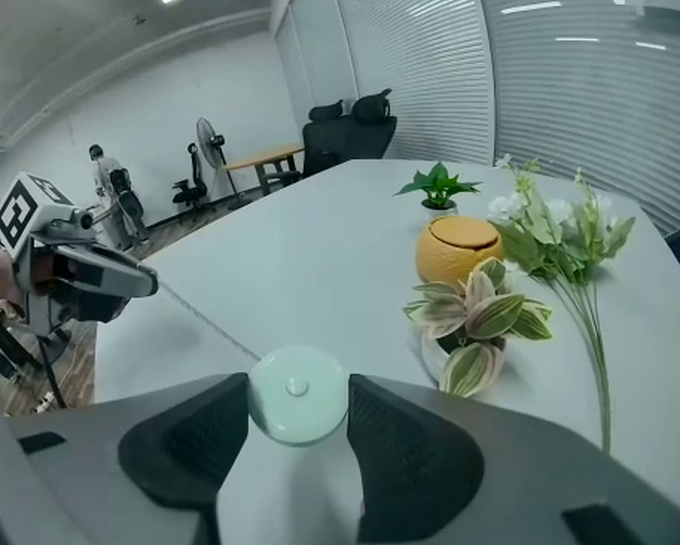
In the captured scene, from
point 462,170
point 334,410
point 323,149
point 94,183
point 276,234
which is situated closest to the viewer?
point 334,410

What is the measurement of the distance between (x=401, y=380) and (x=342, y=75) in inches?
84.78

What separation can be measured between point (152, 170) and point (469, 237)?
434.5cm

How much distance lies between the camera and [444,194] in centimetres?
32.2

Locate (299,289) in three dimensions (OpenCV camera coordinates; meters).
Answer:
(-0.052, 0.023, 0.290)

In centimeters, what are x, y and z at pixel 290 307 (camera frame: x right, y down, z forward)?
(-5.9, 4.3, 26.5)

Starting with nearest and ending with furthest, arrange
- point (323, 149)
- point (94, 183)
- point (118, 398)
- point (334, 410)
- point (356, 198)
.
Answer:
1. point (334, 410)
2. point (118, 398)
3. point (356, 198)
4. point (323, 149)
5. point (94, 183)

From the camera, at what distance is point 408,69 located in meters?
0.95

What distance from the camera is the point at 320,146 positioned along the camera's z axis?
1.69 metres

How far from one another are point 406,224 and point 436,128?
957mm

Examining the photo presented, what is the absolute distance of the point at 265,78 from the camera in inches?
108.97

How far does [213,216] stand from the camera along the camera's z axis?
3086 millimetres

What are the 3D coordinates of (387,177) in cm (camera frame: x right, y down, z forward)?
(14.5, -27.4, 63.5)

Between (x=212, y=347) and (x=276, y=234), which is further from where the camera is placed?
(x=276, y=234)

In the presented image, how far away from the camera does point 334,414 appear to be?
3.84 inches

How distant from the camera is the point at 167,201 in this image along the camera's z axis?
3.03m

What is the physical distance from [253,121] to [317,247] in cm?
382.7

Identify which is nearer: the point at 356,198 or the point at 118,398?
the point at 118,398

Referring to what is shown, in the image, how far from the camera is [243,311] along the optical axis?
0.874 ft

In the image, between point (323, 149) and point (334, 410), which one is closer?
point (334, 410)

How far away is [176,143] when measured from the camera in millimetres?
2685

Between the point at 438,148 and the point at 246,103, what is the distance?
3.37 metres

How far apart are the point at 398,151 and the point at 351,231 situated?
1.26 m
